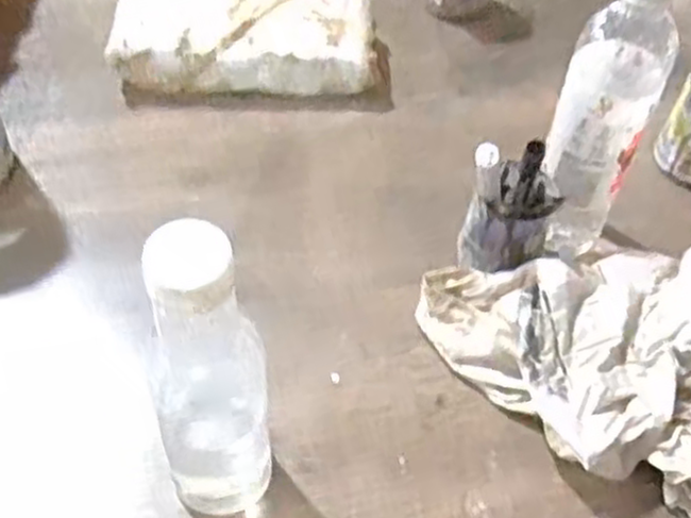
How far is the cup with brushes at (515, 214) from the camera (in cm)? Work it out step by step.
Edges: (489, 142), (489, 273)
Real size ≈ 9.4 cm
Size in the image = 273 − 142 = 131 px
Focal length ≈ 820 px
Depth = focal length × real size / size in the image = 820 × 9.4 / 131 = 58.8 cm
